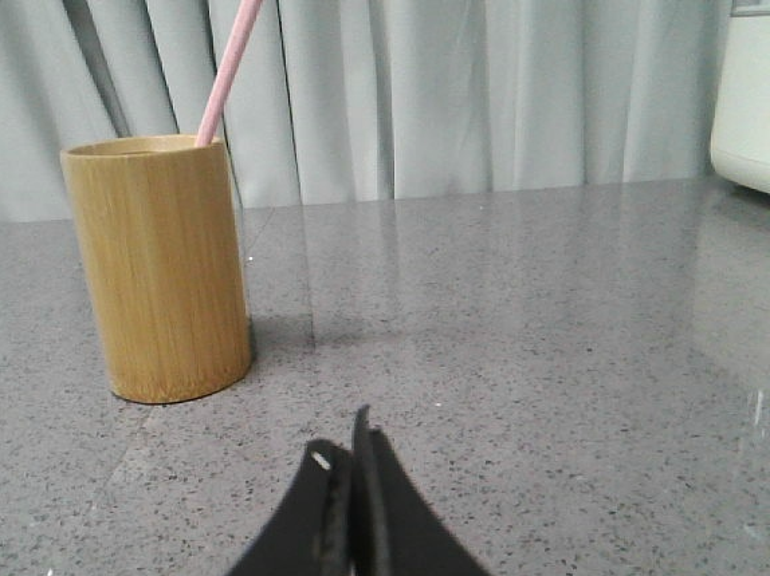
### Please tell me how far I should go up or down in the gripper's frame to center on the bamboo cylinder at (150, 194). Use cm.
1 up

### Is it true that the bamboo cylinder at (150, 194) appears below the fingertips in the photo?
no

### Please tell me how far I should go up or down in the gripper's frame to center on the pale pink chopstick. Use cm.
6 up

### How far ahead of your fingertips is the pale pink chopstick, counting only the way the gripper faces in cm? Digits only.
23

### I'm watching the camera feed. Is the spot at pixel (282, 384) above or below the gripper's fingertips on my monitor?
above

